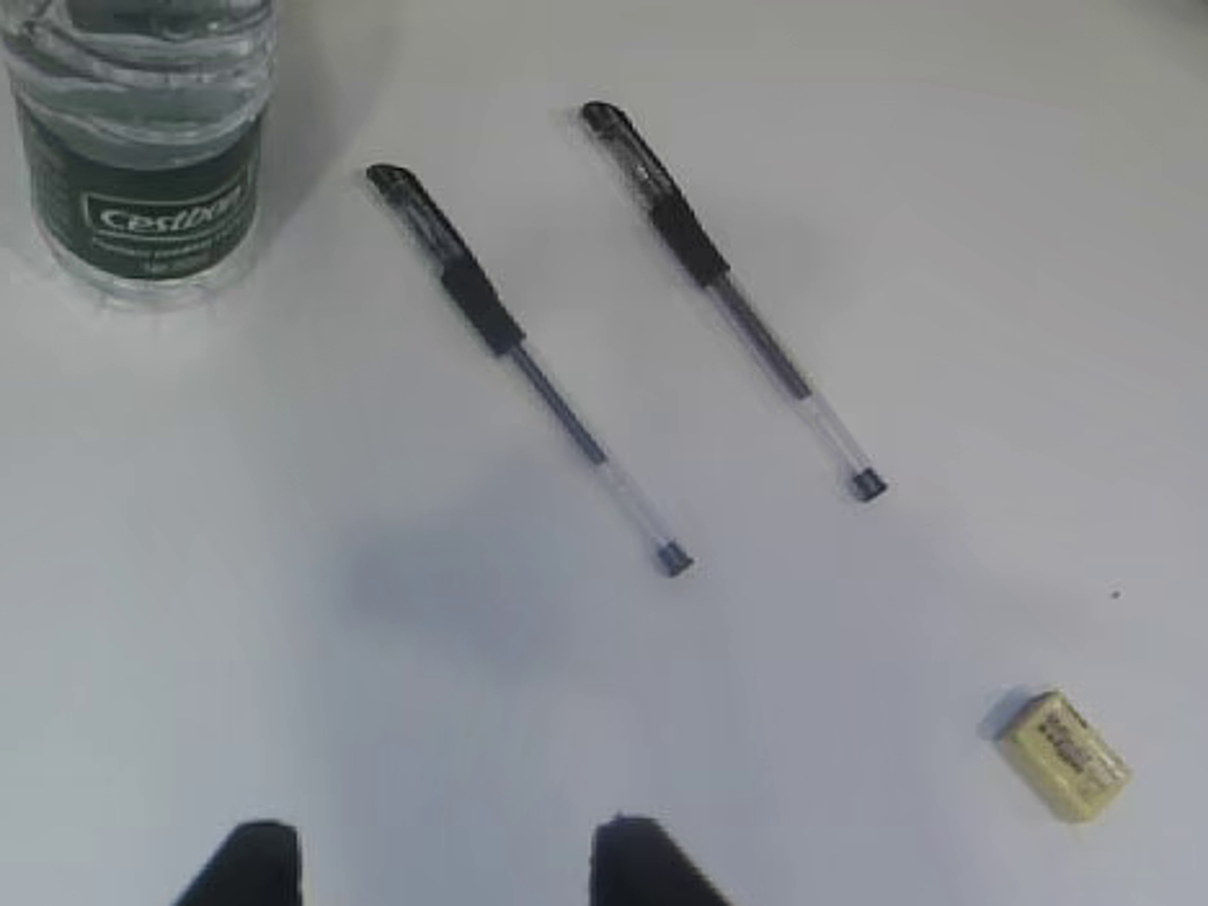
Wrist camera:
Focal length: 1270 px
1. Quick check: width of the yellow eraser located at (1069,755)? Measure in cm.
2.4
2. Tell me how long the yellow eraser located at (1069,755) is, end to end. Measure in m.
0.034
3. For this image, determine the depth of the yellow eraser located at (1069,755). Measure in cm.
36.8
